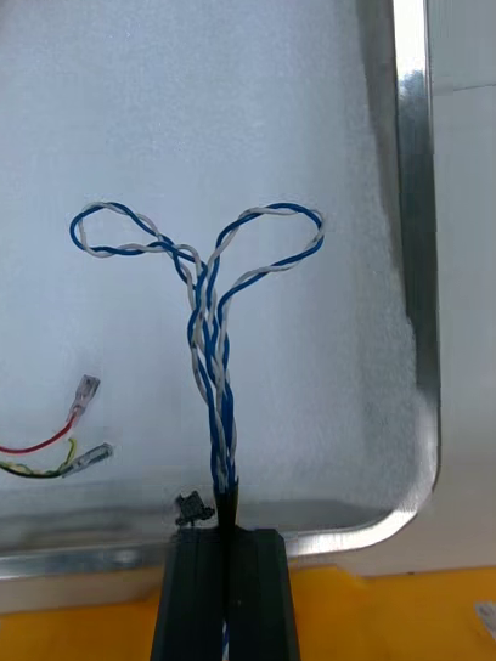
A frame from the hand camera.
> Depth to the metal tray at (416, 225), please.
I'd estimate 168 mm.
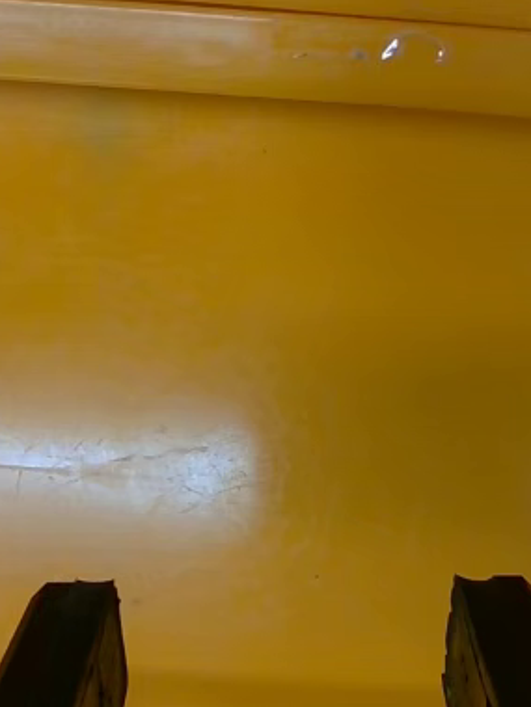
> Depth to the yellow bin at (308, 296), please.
I'd estimate 215 mm.
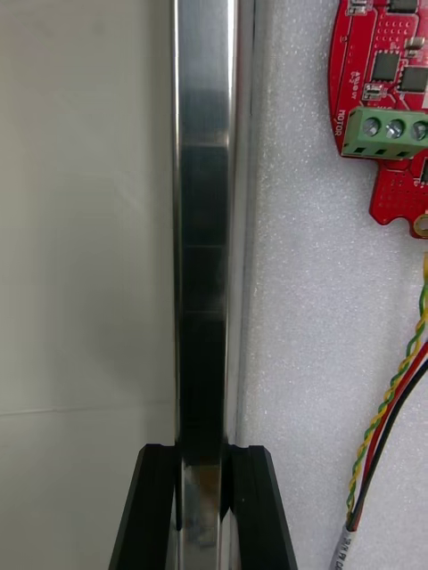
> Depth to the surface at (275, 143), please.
I'd estimate 98 mm.
